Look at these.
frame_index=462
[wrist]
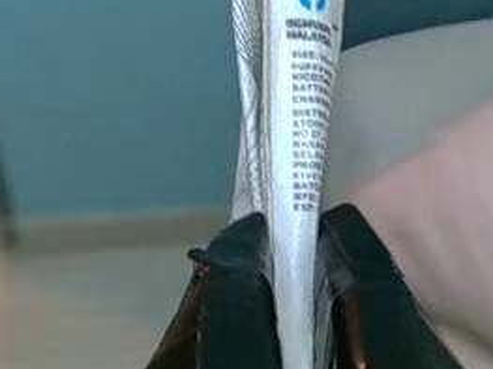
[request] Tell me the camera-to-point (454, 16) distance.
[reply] about 89.7 cm
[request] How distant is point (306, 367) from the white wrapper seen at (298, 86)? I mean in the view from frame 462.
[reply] about 4.0 cm
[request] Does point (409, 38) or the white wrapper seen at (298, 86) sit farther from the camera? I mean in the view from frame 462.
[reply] point (409, 38)
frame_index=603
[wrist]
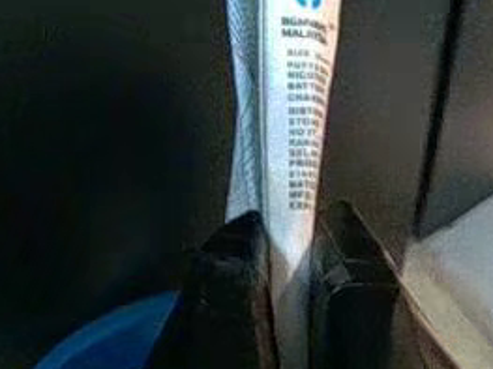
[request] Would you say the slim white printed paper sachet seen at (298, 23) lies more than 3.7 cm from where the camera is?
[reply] yes
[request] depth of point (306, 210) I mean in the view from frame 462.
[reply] about 9.9 cm
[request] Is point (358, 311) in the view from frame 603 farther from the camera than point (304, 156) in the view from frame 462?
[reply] no
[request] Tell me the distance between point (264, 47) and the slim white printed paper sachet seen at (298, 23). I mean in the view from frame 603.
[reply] about 0.5 cm
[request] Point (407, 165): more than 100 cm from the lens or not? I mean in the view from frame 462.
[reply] no
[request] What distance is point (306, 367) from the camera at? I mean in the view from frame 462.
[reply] about 8.7 cm
